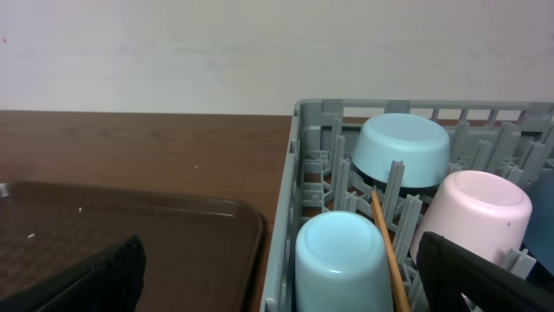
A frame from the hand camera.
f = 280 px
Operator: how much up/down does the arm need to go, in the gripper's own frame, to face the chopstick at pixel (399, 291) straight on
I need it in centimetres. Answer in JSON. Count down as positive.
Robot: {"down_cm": 12.8}
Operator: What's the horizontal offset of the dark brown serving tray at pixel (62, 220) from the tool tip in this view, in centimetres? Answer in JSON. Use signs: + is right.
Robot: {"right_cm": -26.6}
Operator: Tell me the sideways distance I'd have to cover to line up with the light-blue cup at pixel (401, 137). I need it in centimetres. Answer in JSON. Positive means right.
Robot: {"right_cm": 14.0}
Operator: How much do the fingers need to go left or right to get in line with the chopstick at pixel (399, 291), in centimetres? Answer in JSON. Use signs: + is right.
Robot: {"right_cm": 10.3}
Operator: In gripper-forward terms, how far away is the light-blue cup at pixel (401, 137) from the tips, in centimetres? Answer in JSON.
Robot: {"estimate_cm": 22.2}
